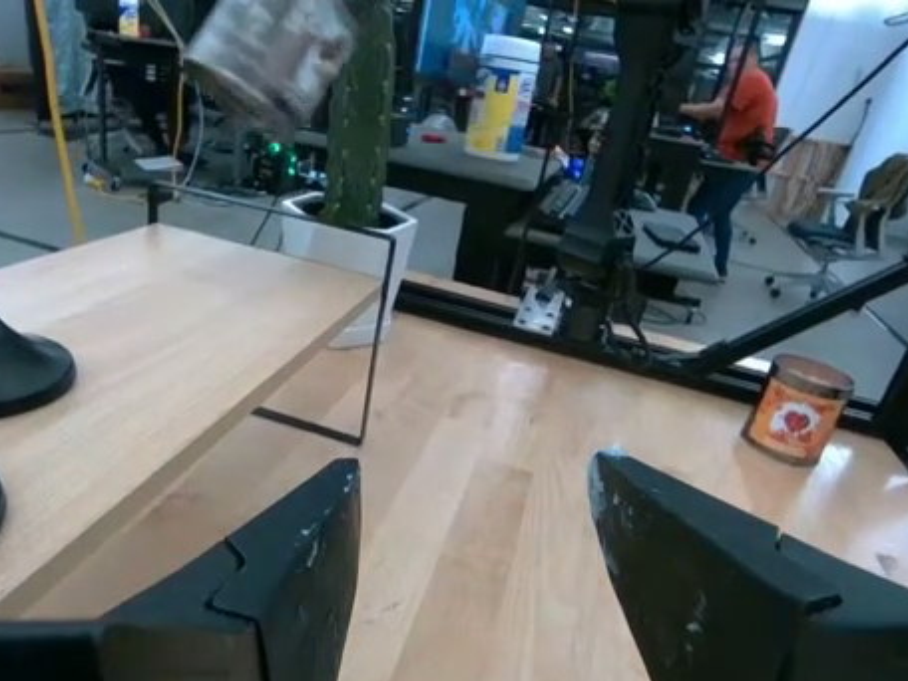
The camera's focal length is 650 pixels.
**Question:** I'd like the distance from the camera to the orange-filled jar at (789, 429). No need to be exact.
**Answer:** ~64 cm

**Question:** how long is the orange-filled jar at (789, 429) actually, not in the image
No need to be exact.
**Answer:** ~10 cm

